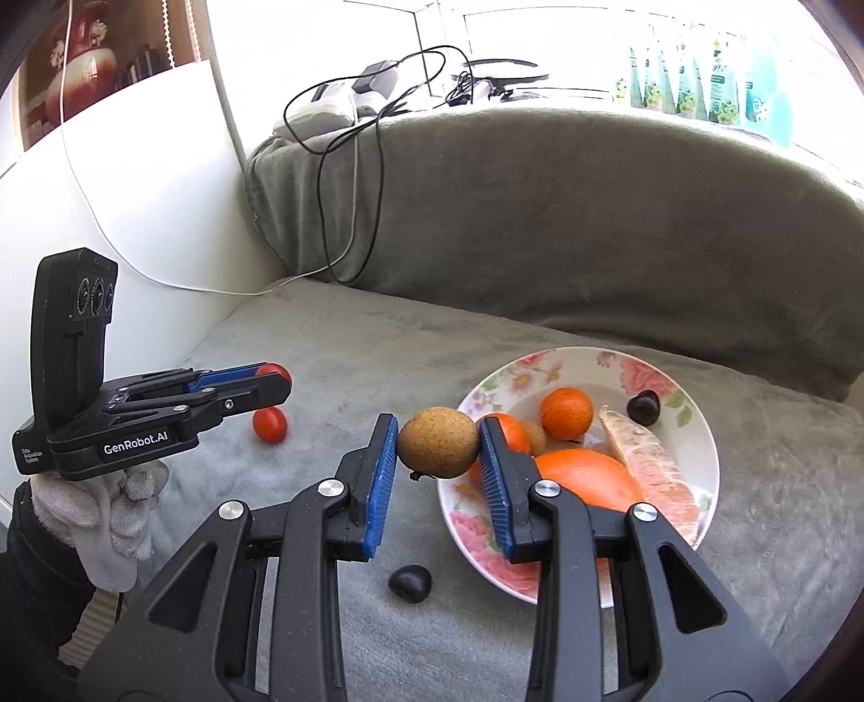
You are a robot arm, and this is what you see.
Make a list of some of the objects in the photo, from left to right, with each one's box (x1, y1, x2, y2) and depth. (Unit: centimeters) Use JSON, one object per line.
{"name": "white plastic device", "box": [274, 82, 356, 142], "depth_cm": 31.0}
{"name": "white plastic device", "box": [355, 91, 387, 118], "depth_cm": 32.9}
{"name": "dark cherry", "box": [388, 564, 433, 604], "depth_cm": 14.6}
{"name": "floral plate", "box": [437, 347, 719, 608], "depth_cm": 22.8}
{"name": "orange fruit", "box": [467, 413, 530, 487], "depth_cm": 17.1}
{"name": "orange fruit", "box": [535, 448, 645, 512], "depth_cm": 12.9}
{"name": "orange fruit", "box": [539, 387, 594, 441], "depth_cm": 19.3}
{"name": "peeled pomelo segment", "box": [599, 407, 700, 546], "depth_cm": 13.5}
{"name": "dark cherry", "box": [626, 389, 661, 427], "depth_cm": 18.2}

